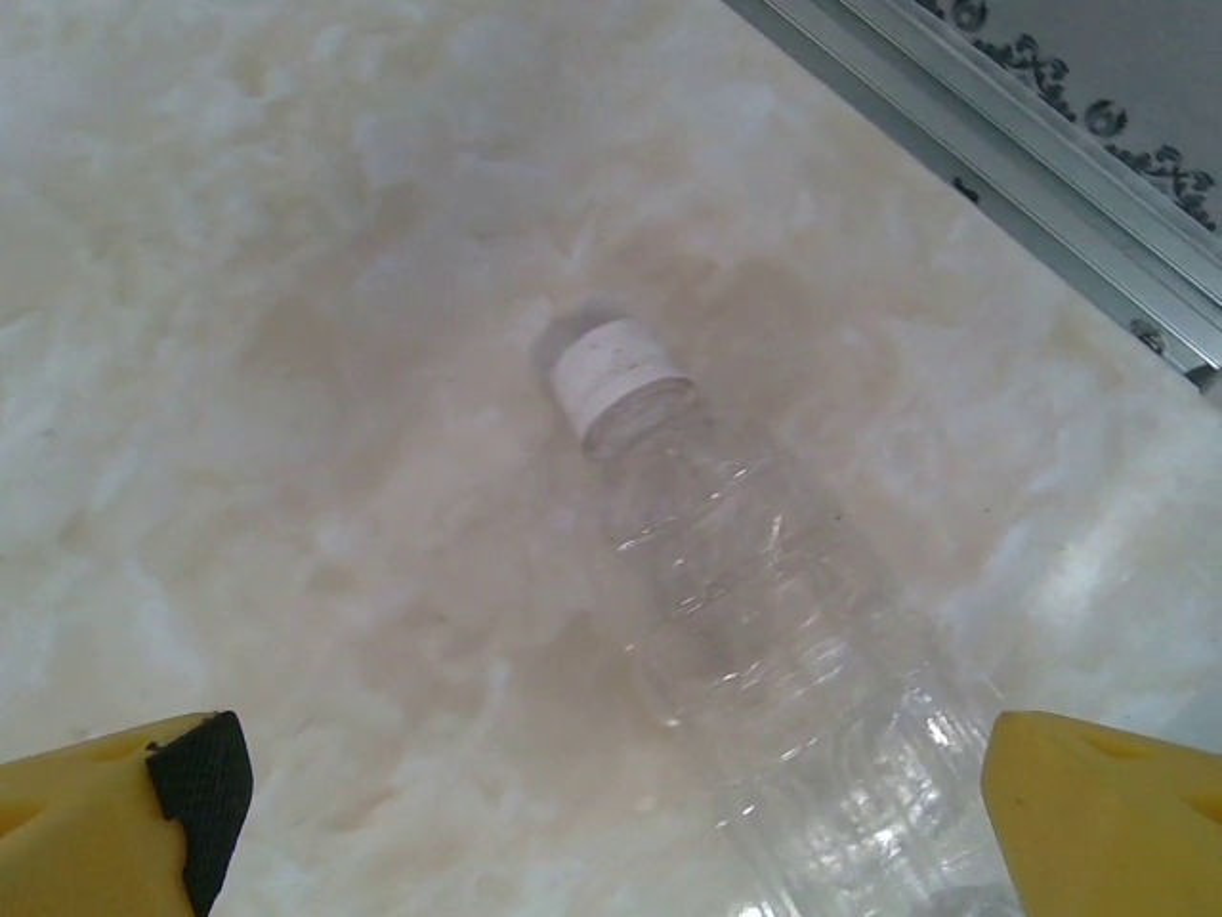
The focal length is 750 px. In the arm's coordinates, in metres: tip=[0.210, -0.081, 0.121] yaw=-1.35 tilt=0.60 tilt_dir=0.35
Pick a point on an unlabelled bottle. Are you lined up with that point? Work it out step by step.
Unlabelled bottle: pixel (743, 593)
Going straight down, the gripper lands at: (648, 656)
Gap right in the image ≈ 0.025 m
Gap up in the image ≈ 0.017 m
Image right, in the arm's axes = (cos(yaw), sin(yaw)) = (cos(-1.35), sin(-1.35)) = (0.219, -0.976)
Image up, in the arm's axes = (-sin(yaw), cos(yaw)) = (0.976, 0.219)
Move = gap right · image right + gap up · image up = 0.025 · (0.219, -0.976) + 0.017 · (0.976, 0.219) = (0.022, -0.021) m
Goal = tip + move = (0.210, -0.081) + (0.022, -0.021) = (0.232, -0.102) m
Length of the move = √(0.022² + (-0.021)²) = 0.030 m
Lined up (within 0.02 m)? 0.030 ≥ 0.02, so no
